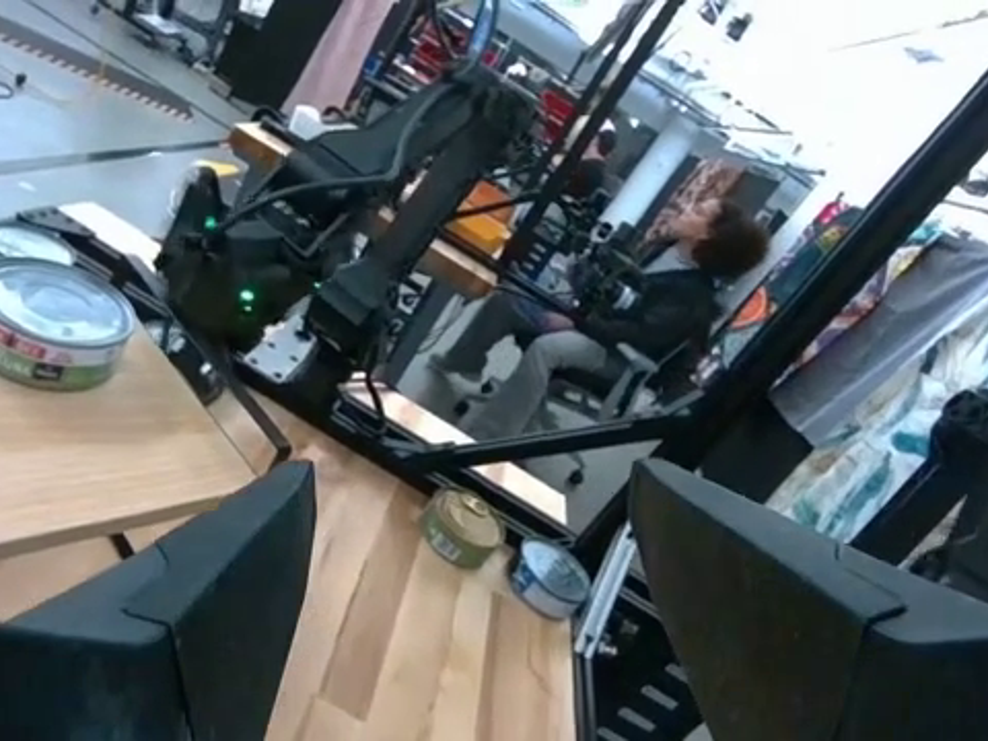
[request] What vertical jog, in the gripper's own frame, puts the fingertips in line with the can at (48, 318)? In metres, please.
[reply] down 0.035
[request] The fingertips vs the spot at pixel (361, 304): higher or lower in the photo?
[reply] lower
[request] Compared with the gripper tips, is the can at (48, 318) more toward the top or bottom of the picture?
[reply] top
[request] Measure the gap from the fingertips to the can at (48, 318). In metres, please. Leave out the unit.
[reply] 0.322
